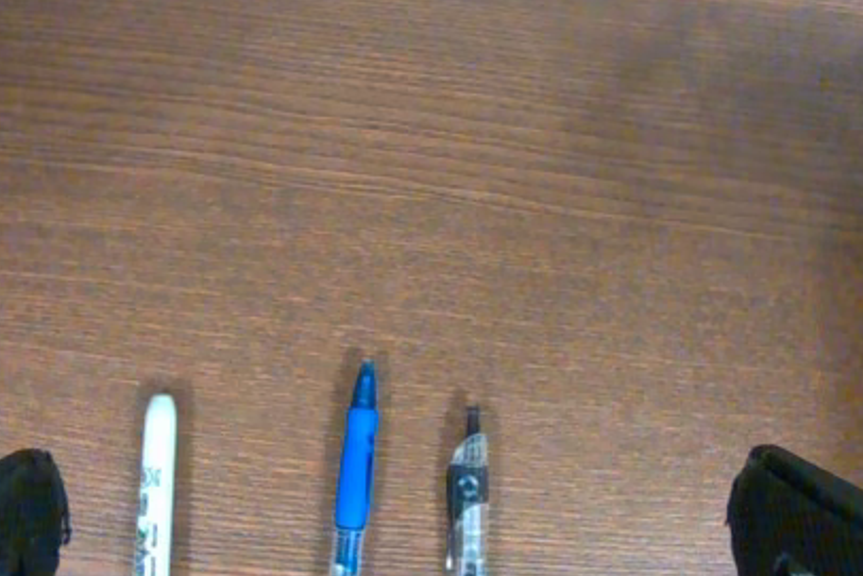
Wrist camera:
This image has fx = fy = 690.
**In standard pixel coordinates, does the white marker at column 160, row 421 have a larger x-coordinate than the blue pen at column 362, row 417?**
no

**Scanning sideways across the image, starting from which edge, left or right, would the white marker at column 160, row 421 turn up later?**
right

